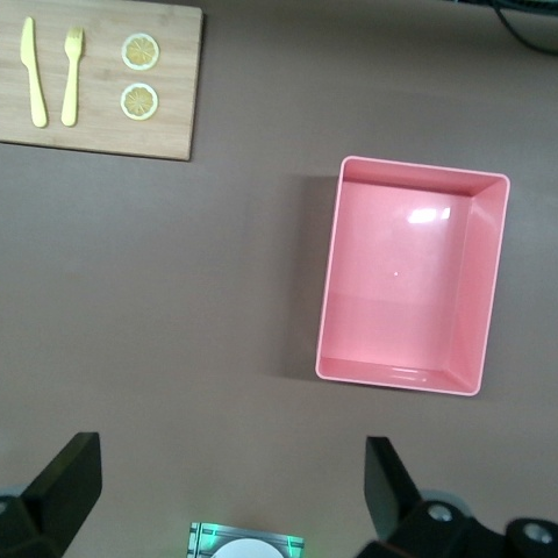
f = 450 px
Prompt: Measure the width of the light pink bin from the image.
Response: 9.8 inches

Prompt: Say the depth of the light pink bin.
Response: 28.8 inches

